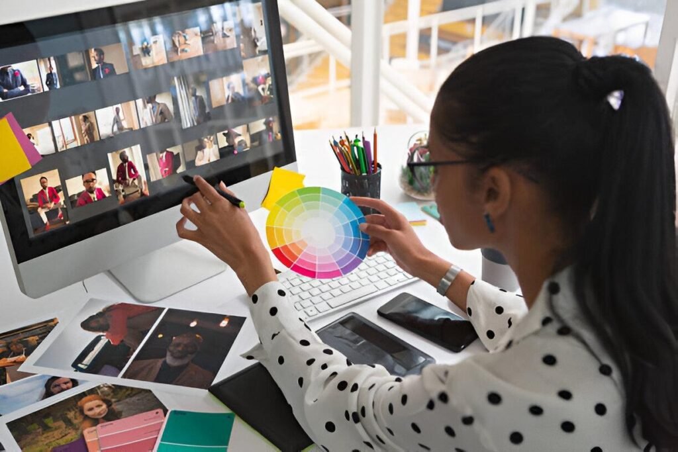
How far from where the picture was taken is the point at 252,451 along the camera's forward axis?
0.80 metres

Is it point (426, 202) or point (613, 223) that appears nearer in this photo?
point (613, 223)

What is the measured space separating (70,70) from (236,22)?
286 mm

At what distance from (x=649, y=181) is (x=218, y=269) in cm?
77

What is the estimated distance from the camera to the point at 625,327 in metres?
0.64

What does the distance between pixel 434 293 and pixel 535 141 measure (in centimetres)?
52

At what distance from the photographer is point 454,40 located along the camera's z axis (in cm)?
432

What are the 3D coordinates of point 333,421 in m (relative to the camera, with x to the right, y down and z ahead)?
(-0.01, 0.23, 0.77)

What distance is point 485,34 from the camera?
13.3 ft

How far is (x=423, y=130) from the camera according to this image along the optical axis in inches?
64.5

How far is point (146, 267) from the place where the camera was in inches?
45.7

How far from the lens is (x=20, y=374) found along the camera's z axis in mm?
935

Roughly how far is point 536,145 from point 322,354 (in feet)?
1.26

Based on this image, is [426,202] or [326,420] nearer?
[326,420]

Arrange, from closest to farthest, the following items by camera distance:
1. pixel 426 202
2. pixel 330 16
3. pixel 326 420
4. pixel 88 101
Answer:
pixel 326 420
pixel 88 101
pixel 426 202
pixel 330 16

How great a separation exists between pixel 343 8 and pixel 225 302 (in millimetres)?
3072

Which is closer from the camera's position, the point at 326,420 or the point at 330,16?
the point at 326,420

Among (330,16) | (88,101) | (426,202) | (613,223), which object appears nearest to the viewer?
(613,223)

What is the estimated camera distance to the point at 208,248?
3.32 feet

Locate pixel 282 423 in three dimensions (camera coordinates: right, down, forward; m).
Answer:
(-0.07, 0.25, 0.83)

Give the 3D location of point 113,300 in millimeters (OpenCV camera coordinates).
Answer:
(-379, 126, 1090)

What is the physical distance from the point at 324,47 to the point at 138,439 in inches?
72.3

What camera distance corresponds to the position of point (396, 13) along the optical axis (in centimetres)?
462
